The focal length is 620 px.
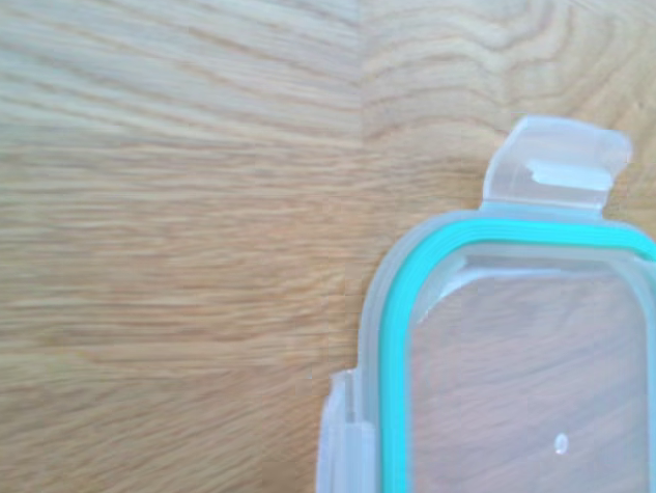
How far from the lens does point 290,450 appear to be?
0.141 m

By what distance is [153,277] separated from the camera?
0.420 feet

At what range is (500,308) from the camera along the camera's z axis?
0.176 meters

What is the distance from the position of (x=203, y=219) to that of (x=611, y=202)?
14.0cm

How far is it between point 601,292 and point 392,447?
9.3cm

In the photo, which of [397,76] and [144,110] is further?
[397,76]

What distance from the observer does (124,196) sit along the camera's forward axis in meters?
0.126

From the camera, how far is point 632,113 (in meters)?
0.213

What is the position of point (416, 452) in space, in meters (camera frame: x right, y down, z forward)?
(0.022, 0.052, 0.159)

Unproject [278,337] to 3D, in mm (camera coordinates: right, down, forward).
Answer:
(-11, 21, 141)

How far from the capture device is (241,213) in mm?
139

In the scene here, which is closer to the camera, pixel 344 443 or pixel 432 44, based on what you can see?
pixel 344 443

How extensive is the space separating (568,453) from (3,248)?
0.162 meters

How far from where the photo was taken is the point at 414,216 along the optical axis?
6.42 inches

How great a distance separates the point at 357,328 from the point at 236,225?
39 mm

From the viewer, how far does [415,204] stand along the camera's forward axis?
164 millimetres

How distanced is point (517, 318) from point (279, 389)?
78 mm

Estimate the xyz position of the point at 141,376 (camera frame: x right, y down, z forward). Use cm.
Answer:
(-3.7, 2.6, 12.6)

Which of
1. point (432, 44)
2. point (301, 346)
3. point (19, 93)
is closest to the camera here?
point (19, 93)

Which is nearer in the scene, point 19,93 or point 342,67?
point 19,93

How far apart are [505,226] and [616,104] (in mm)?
74

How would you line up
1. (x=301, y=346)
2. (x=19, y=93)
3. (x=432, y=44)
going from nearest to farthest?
(x=19, y=93)
(x=301, y=346)
(x=432, y=44)

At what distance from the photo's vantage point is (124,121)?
12.7 cm
